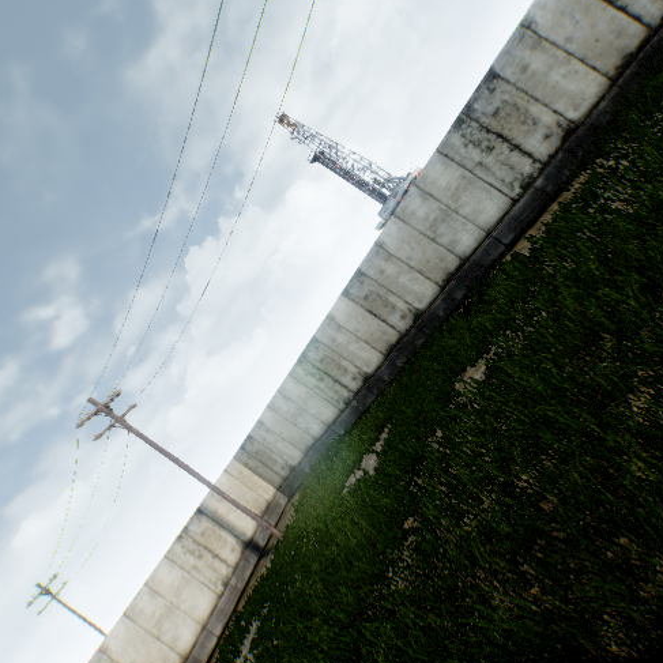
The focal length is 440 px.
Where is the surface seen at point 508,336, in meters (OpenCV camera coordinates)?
(3.70, 0.09, 9.25)

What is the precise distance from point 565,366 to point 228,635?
49.6 ft

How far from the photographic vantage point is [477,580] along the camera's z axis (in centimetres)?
579

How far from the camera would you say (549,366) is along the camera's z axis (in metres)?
6.90

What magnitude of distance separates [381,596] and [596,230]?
7543mm

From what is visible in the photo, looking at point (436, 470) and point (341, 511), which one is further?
point (341, 511)

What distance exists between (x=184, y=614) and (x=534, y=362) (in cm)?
1743

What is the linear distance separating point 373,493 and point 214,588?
1263 cm

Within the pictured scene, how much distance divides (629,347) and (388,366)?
12.2m

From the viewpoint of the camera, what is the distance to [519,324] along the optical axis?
9059 mm

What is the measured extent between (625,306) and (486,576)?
3843mm

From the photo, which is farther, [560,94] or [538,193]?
[538,193]

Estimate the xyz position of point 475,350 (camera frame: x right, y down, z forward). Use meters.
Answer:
(3.39, 0.42, 10.37)

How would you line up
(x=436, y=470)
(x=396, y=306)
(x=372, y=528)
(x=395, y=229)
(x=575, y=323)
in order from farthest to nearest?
(x=396, y=306)
(x=395, y=229)
(x=372, y=528)
(x=436, y=470)
(x=575, y=323)

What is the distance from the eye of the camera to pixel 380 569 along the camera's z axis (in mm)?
8041

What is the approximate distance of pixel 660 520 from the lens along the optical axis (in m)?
3.62

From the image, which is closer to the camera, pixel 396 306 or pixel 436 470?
pixel 436 470

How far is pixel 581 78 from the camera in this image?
11434 mm

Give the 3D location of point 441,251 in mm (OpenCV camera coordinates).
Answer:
(3744, -2765, 14776)

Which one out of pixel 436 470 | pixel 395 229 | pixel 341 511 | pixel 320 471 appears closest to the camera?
pixel 436 470

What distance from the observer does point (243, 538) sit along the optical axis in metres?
20.9

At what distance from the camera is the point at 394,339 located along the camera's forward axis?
17.0m

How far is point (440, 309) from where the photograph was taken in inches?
620
